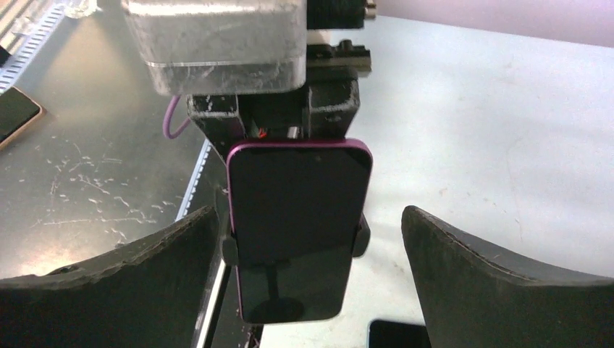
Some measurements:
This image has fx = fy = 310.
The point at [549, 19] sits 577 mm from the camera.
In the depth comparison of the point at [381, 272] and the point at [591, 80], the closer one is the point at [381, 272].
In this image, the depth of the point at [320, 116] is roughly 131 mm.
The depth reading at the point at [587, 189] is 440 mm.
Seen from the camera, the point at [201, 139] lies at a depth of 461 mm.
